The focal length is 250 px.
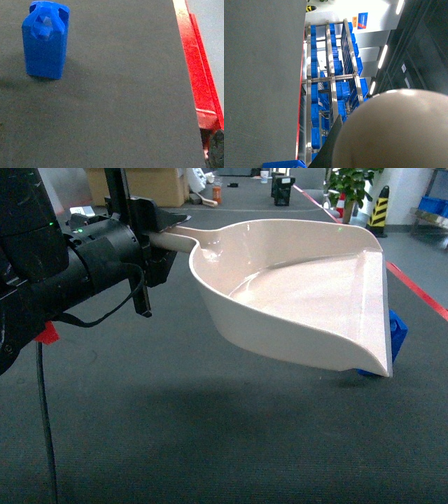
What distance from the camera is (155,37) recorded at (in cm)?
41.8

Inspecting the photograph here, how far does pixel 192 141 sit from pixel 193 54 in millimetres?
157

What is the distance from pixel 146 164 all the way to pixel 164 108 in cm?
8.1

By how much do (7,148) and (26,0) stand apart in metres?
0.274

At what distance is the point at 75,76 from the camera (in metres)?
0.329

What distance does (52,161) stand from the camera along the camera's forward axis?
0.838 feet

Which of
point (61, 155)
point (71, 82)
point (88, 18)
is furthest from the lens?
point (88, 18)

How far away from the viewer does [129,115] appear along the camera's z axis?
0.309 metres

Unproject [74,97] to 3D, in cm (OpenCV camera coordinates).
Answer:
(-4.7, 1.7, 30.9)

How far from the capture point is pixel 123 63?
0.364 metres

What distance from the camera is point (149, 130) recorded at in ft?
0.990

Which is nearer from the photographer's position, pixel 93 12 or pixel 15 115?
pixel 15 115

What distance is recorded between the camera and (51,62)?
0.956ft

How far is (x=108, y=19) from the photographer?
1.392 feet

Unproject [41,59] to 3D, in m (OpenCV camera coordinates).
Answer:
(-0.085, -0.029, 0.287)

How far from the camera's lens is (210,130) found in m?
0.342

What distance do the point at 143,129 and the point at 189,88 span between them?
10.1 centimetres

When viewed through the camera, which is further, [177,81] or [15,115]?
[177,81]

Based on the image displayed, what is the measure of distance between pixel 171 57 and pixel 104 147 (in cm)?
18.9

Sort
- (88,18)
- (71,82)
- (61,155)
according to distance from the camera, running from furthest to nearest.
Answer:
(88,18) → (71,82) → (61,155)

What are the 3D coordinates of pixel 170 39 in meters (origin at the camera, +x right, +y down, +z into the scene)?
(0.097, -0.075, 0.422)

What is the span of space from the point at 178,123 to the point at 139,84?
0.070 meters

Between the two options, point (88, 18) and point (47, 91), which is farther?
point (88, 18)
